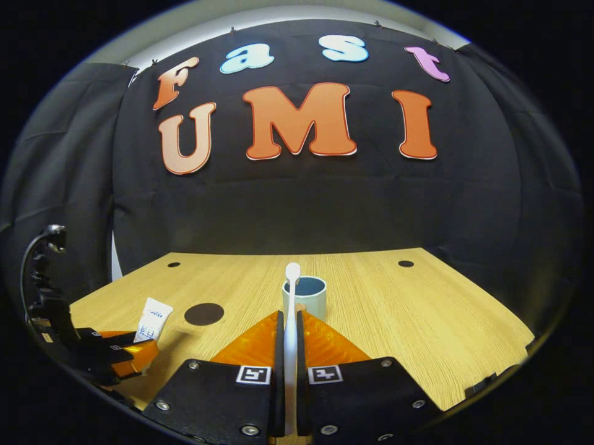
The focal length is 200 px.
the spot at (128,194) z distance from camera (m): 0.577
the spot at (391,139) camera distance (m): 0.534
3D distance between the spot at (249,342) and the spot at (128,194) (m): 0.848
